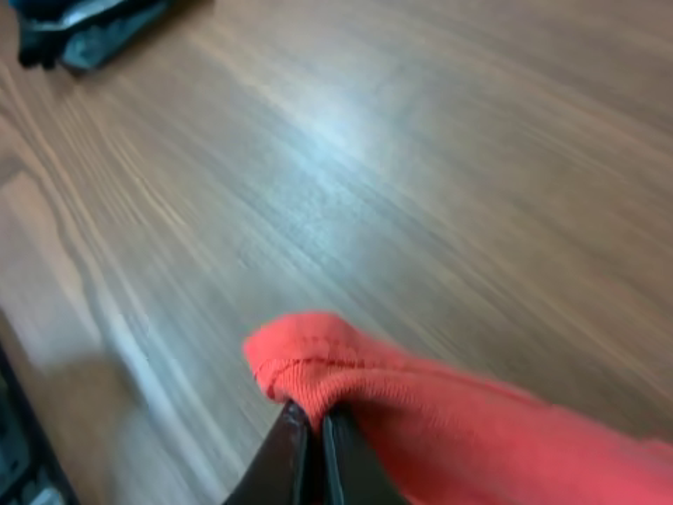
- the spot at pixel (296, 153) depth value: 0.397m
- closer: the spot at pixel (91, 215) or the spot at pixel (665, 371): the spot at pixel (665, 371)
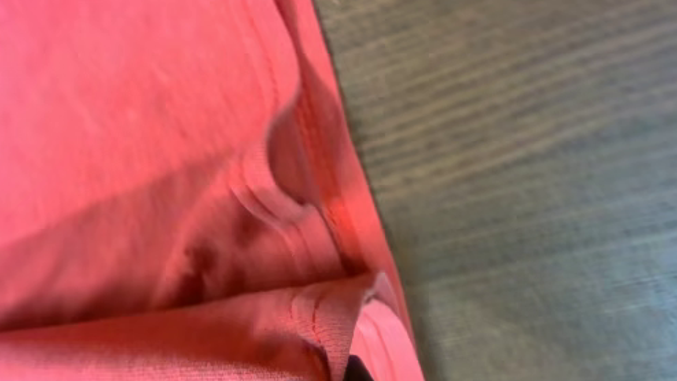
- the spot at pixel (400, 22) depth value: 0.126m
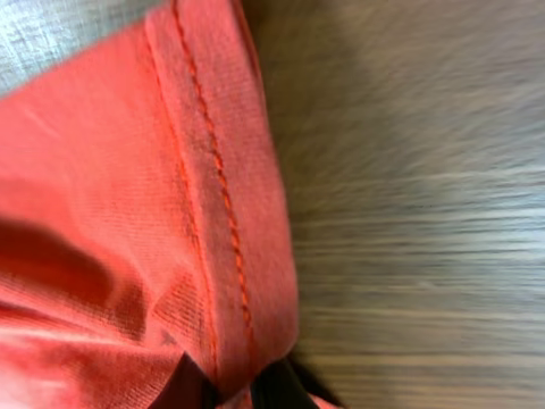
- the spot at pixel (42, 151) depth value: 0.084m
